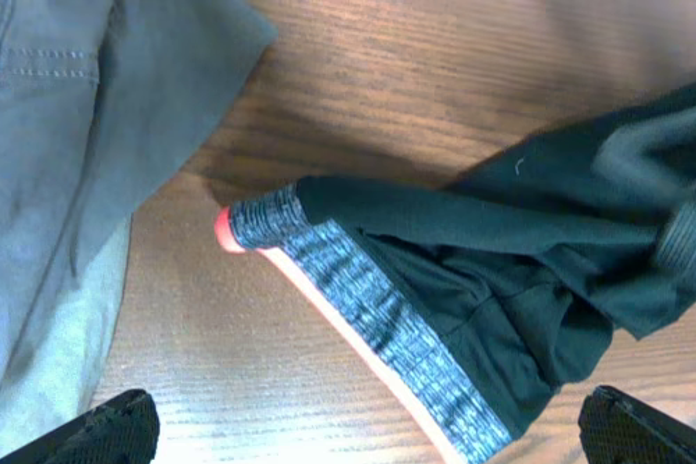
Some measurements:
### Project the fingertip-to-dark garment seen at 483,276 vector onto the approach axis: how long is it? A rough figure will do.
198 mm ahead.

### To center the gripper on the dark garment seen at 483,276, go left or right?
Right, judging by the image.

